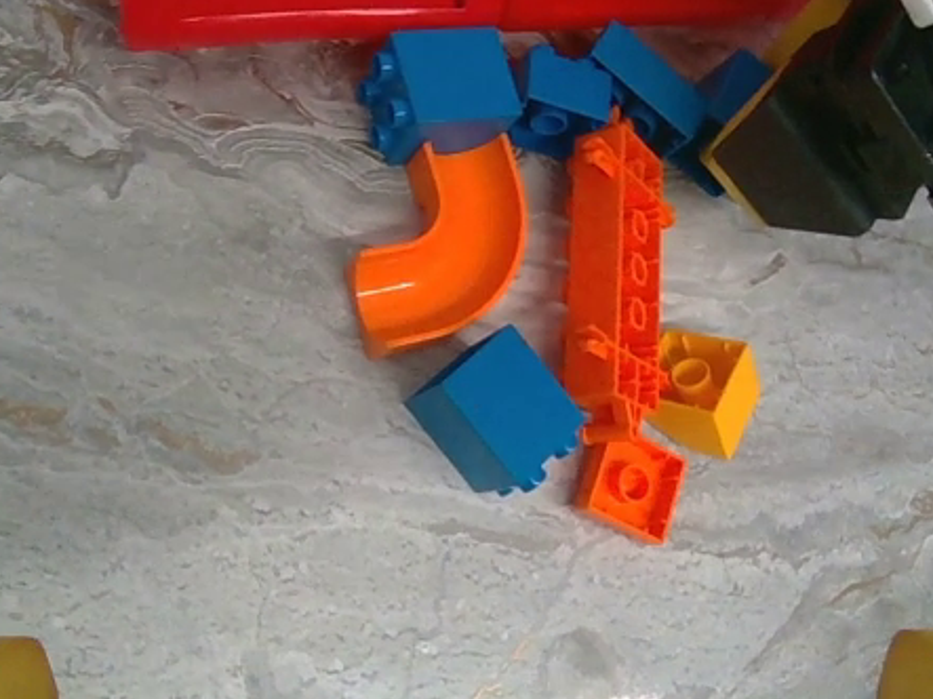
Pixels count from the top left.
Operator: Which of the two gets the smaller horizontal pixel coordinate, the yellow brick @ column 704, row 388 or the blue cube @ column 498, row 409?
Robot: The blue cube
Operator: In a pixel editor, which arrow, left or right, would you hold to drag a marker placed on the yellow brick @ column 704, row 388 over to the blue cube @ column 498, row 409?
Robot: Left
